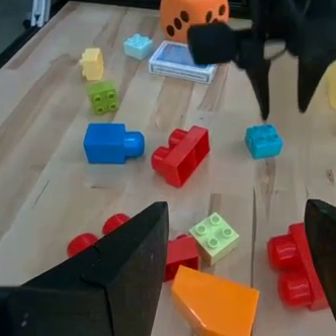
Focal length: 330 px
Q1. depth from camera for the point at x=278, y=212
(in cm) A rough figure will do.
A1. 31 cm.

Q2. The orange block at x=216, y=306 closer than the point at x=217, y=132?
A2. Yes.

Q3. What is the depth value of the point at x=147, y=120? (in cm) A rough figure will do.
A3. 41 cm.

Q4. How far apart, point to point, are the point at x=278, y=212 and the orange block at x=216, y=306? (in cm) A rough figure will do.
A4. 12 cm.

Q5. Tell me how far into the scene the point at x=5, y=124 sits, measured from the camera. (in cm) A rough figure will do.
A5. 42 cm.

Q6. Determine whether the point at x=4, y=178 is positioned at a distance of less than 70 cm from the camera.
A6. Yes.

